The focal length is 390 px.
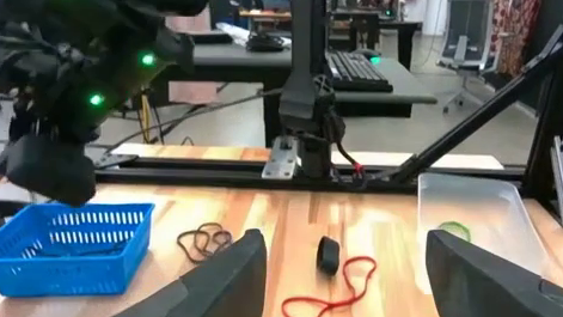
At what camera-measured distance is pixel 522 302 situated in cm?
6.1

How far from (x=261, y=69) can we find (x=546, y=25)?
386.3 cm

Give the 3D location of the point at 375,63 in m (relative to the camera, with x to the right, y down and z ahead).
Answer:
(0.321, -0.318, 1.303)

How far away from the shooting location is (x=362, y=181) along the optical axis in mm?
617

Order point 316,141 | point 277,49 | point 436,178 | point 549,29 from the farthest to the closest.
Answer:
point 549,29
point 277,49
point 316,141
point 436,178

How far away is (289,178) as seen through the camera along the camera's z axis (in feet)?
2.068

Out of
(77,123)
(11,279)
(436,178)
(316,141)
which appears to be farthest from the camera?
(316,141)

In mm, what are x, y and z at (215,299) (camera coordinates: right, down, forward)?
(-11, 24, 67)

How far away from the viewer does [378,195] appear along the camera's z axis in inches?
23.90

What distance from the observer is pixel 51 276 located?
0.400 m

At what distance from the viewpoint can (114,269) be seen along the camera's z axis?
0.399m

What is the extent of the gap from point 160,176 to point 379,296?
0.411m

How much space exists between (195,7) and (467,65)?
4.075 meters

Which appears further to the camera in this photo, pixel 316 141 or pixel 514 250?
pixel 316 141

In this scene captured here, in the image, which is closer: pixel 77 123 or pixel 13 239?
pixel 77 123

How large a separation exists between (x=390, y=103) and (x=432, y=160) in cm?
39.7

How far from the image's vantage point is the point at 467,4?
3.723 meters

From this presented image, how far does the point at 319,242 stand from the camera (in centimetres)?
49.8

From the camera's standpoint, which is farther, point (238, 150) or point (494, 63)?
point (494, 63)

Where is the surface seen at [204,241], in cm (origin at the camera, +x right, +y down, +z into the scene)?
(-9.8, 10.7, 50.5)

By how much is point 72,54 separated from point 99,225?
24.0 centimetres

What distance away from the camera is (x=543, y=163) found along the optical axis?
0.562 meters

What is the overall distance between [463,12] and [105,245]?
414.6 cm
